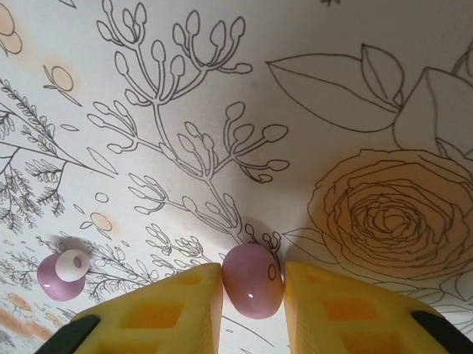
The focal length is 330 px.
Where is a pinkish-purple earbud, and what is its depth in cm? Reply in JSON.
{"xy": [252, 280], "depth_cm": 8.6}
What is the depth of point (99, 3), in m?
0.07
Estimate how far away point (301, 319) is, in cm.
6.8
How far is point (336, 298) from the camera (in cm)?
7.1
